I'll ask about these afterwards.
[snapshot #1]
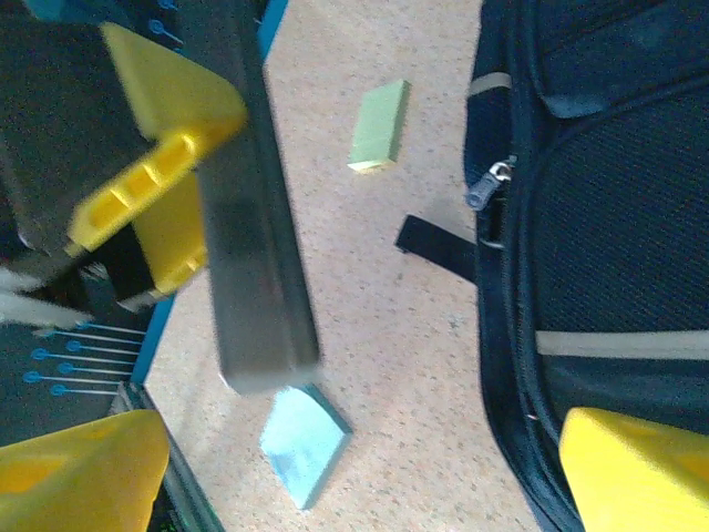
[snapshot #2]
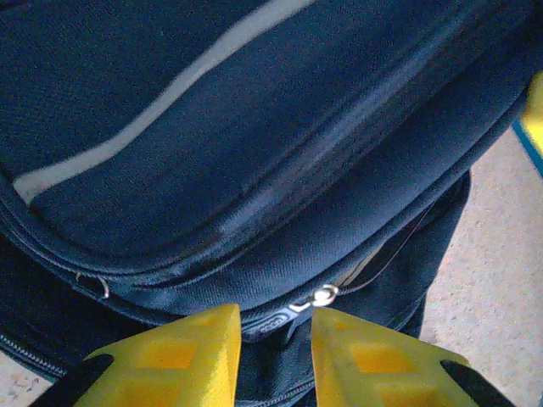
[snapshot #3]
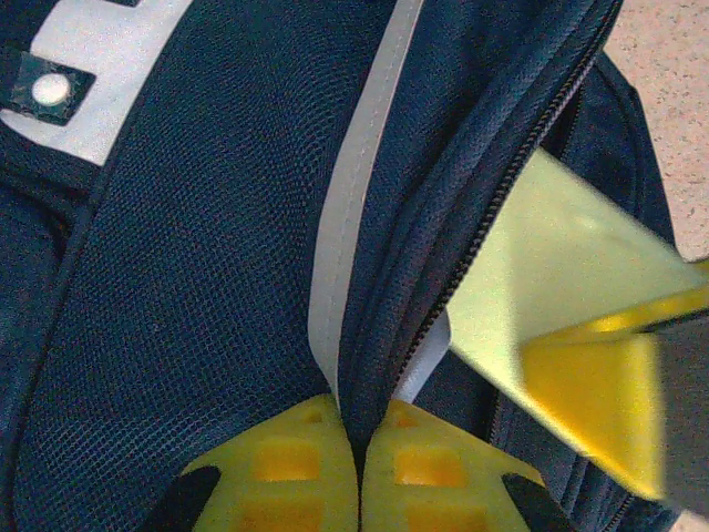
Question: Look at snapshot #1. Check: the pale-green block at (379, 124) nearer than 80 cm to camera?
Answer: Yes.

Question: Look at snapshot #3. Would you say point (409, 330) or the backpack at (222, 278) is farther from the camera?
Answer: backpack at (222, 278)

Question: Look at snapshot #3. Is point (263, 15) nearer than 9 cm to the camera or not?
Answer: No.

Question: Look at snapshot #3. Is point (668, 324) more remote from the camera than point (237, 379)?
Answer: No.

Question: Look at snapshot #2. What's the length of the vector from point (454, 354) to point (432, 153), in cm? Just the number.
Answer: 6.5

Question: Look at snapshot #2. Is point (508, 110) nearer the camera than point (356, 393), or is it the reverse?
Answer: point (356, 393)

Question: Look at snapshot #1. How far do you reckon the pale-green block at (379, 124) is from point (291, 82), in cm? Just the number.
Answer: 21.7

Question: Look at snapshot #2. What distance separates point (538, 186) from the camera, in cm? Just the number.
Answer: 45.9

